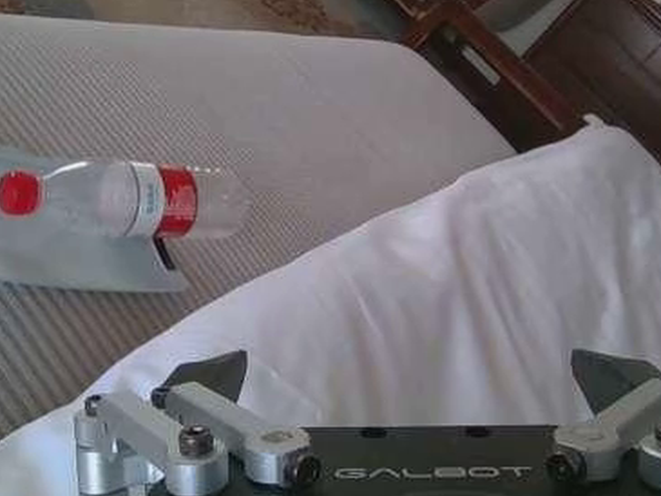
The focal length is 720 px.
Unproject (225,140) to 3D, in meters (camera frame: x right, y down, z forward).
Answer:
(-0.122, -0.127, 0.842)

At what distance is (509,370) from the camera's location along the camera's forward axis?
490mm

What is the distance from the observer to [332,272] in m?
0.46

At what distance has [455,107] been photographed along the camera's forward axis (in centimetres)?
154.6

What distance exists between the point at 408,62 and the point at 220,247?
39.59 inches

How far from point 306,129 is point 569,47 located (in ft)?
7.73

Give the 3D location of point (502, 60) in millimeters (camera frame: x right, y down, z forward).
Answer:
(408, -445, 1650)

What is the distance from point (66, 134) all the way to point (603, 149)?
3.323 feet

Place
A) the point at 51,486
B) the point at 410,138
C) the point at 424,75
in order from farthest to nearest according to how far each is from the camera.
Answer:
the point at 424,75, the point at 410,138, the point at 51,486

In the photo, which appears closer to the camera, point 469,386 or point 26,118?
point 469,386

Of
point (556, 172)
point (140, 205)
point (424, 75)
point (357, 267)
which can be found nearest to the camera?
point (357, 267)

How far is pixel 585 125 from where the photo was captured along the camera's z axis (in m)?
1.61

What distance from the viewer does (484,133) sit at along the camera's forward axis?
1551 mm

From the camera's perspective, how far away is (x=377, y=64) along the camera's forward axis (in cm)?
141.7

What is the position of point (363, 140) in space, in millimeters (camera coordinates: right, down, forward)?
(51, -167, 1096)

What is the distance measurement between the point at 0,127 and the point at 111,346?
0.23m

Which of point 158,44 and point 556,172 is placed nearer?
point 158,44

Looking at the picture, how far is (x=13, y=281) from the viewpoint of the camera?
1.662 feet

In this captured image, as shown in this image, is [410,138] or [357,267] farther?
[410,138]

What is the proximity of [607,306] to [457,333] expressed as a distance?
316 millimetres

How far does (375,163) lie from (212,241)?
428 mm

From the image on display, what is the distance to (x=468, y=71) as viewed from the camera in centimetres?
334.4

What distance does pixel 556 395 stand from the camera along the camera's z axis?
0.52 m
